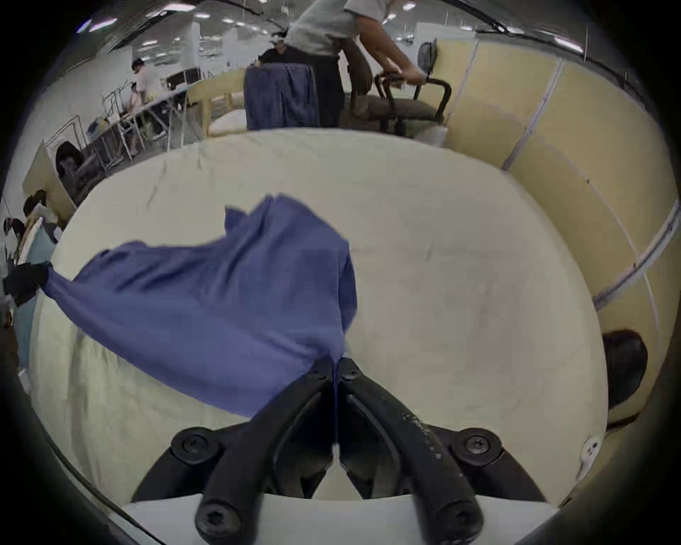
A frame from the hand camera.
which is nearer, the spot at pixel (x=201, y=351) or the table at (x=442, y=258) the spot at pixel (x=201, y=351)
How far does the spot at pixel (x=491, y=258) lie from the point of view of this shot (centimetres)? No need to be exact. about 30 centimetres
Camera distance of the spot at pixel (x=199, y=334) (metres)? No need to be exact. about 0.19 metres
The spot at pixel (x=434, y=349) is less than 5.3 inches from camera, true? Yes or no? no
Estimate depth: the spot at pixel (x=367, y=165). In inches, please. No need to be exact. about 16 inches
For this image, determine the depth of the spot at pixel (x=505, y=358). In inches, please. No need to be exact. about 8 inches
